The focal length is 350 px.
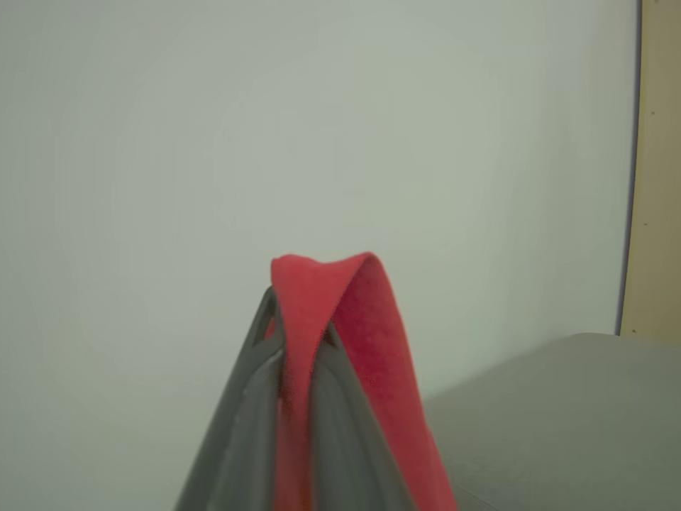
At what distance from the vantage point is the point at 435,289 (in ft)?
2.514

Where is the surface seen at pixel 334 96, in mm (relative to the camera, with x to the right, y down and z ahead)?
(-10, -270, 586)

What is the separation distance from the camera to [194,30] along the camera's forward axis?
435mm

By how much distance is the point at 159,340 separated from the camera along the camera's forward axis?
436mm

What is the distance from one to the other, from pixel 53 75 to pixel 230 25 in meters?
0.242

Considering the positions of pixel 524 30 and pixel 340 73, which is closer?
pixel 340 73

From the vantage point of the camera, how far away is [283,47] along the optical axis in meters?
0.521

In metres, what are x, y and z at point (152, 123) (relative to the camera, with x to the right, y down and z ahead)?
(-0.238, -0.167, 0.412)

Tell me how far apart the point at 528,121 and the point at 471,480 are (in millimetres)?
816

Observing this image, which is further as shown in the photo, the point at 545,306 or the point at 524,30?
the point at 545,306

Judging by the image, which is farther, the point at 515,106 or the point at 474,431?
the point at 515,106

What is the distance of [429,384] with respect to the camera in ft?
2.538

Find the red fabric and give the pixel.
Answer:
[340, 297]

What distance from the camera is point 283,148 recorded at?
532mm

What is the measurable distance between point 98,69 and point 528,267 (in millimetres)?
1012

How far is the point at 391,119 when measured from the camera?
0.659 meters

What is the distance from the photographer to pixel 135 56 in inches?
15.49

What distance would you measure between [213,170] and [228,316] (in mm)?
209
